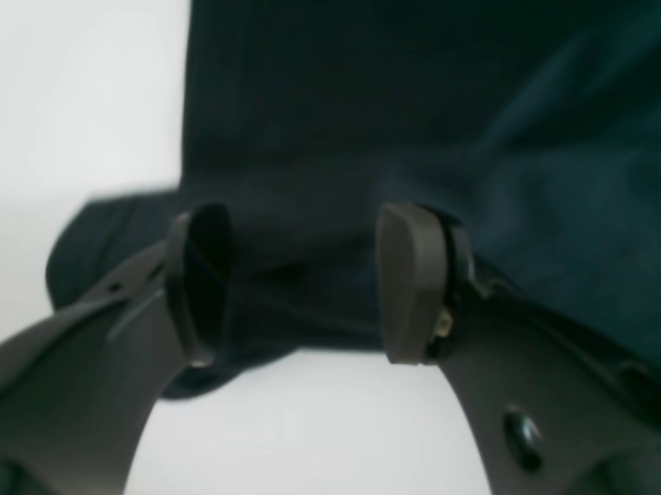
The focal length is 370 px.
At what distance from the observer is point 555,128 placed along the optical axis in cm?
14.6

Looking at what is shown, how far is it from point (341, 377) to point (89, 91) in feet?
0.542

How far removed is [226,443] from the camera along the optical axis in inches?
6.72

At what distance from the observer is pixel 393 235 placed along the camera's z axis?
95 mm

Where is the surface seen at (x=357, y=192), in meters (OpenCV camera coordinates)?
(0.010, -0.021, 0.142)

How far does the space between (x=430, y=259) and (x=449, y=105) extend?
0.088 metres

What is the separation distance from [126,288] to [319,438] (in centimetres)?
12.4

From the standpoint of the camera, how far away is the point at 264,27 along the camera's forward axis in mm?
138

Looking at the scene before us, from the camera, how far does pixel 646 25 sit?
0.143 meters

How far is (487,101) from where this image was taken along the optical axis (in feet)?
0.472

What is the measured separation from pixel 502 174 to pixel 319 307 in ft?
0.285

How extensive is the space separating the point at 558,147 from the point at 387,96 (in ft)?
0.225

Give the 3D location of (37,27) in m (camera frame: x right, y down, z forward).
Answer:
(-0.127, -0.095, 0.155)

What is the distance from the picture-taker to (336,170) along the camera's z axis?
144 millimetres

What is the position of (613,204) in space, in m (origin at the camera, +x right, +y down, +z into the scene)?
(0.109, -0.017, 0.149)

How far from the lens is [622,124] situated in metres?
0.148

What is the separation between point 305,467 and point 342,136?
14.6 centimetres

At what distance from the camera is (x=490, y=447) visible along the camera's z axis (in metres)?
0.078
